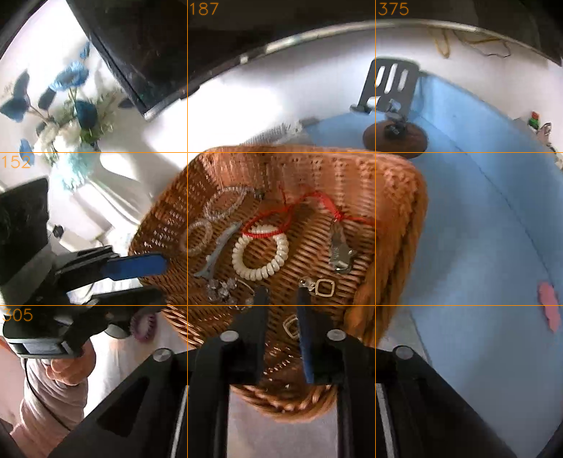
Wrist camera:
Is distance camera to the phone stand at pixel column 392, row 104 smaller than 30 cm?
yes
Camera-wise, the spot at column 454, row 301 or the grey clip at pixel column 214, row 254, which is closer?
It's the spot at column 454, row 301.
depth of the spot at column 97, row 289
That's 34.3 cm.
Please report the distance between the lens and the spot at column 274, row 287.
The spot at column 274, row 287 sits about 17.9 cm away.
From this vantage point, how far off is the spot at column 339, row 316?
Close to 15.1 cm.
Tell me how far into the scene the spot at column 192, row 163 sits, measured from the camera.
28.6 cm or so.
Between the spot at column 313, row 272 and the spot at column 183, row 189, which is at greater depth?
My answer is the spot at column 183, row 189.
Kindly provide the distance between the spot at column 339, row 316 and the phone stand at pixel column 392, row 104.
The distance is about 23.1 cm.
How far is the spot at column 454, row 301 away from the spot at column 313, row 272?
Somewhere around 12.3 cm.
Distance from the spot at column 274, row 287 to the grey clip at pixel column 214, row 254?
About 7.9 cm.
